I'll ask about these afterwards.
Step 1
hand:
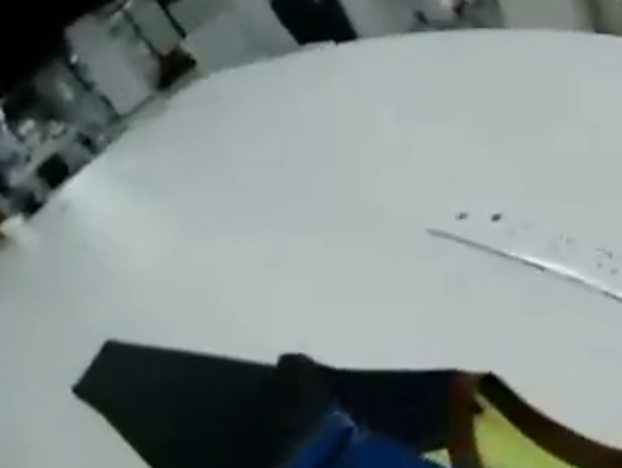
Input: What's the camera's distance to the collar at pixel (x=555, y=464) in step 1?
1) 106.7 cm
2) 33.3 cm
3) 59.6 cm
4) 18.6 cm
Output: 4)
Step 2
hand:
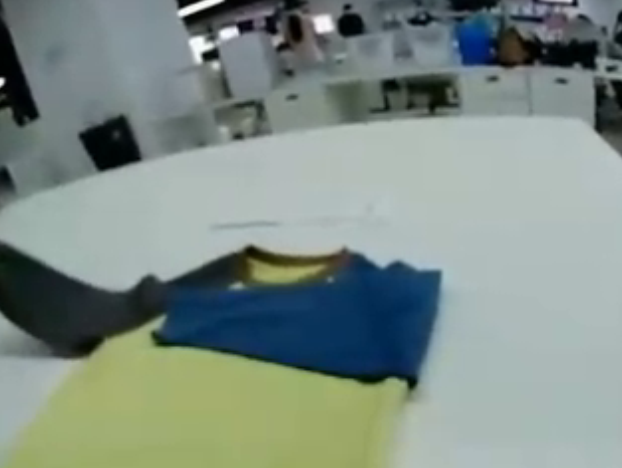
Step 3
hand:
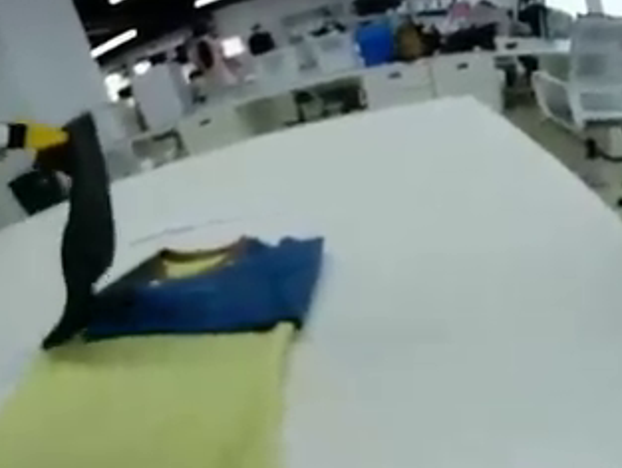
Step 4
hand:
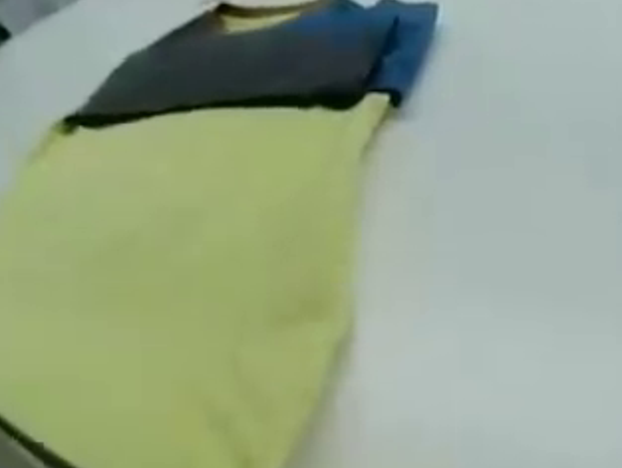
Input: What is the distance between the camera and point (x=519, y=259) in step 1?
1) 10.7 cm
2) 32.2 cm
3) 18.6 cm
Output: 2)
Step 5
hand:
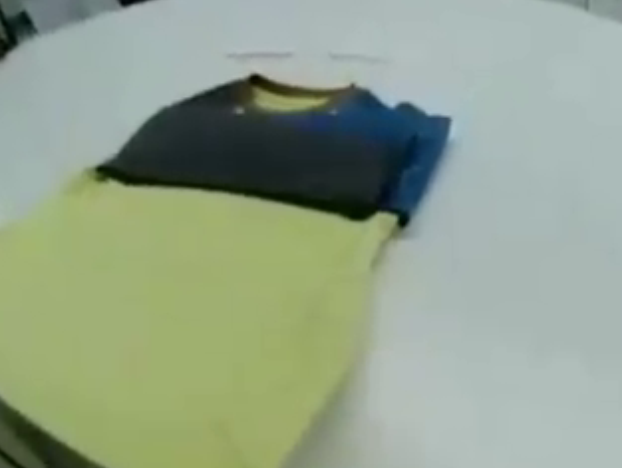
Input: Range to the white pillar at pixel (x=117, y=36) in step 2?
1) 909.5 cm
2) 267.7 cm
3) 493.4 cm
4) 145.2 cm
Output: 2)
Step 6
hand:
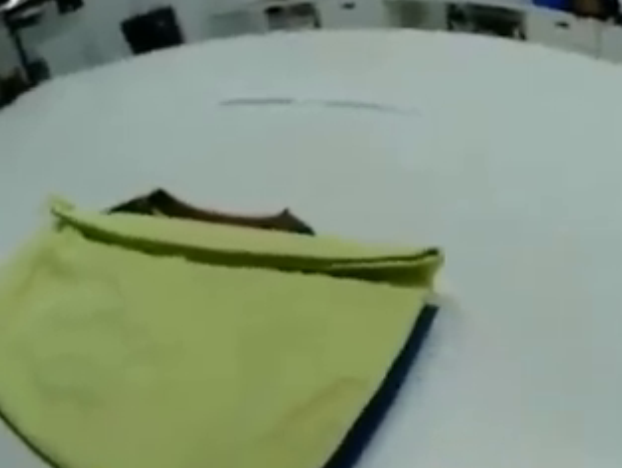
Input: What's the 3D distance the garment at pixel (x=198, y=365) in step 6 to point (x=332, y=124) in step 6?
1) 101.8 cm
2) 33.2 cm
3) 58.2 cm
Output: 2)
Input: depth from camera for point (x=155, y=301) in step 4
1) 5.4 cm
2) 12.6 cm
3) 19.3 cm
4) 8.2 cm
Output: 3)
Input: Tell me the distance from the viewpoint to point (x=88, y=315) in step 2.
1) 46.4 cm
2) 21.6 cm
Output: 1)
